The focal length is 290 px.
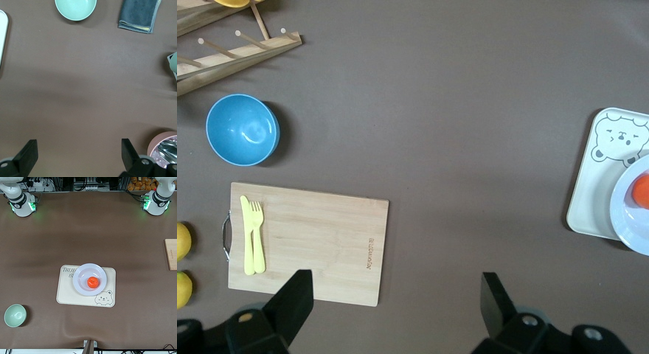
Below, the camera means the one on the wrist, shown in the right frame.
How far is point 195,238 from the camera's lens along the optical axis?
615 mm

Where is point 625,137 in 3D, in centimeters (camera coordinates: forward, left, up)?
(58.3, -43.3, 8.8)

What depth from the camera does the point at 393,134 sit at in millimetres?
585

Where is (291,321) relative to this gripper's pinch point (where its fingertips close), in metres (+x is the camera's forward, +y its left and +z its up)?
(-0.039, 0.044, 0.000)

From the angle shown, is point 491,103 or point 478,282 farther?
point 478,282

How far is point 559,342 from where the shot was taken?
0.329 feet

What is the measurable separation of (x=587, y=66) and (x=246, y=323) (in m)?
0.678

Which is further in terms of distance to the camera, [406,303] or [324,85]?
[406,303]

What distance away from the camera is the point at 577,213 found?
1.970ft

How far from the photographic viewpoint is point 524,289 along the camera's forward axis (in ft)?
2.062

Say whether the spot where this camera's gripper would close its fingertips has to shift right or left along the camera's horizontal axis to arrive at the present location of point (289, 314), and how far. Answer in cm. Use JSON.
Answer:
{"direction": "left", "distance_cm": 4.4}

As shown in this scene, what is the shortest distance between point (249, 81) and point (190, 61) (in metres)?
0.098

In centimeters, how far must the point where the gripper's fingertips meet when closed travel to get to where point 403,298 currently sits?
50.8

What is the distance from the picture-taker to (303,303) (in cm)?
14.0

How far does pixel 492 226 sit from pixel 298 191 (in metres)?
0.412

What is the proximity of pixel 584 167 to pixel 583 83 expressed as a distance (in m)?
0.172

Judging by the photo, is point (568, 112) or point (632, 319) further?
point (632, 319)

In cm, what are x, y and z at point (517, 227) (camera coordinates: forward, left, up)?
(61.1, -21.8, -10.0)

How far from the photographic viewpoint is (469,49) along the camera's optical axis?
563 mm

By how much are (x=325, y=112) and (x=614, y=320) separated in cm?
77.8

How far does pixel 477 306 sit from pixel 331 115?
519mm

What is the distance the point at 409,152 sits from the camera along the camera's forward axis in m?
0.590

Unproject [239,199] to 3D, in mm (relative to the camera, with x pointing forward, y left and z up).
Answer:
(592, 366, -42)

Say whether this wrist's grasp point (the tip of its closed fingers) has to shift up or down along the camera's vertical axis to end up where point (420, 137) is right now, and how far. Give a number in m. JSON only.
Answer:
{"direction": "up", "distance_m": 0.149}

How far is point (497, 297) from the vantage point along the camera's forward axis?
123mm
